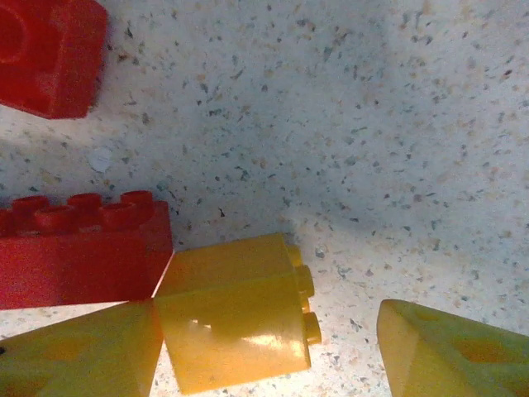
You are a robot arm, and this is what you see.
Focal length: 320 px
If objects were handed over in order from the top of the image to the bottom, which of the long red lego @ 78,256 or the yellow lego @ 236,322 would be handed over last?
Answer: the yellow lego
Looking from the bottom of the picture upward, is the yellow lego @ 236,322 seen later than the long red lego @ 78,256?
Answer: no
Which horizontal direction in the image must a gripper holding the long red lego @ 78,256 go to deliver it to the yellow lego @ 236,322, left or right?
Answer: right
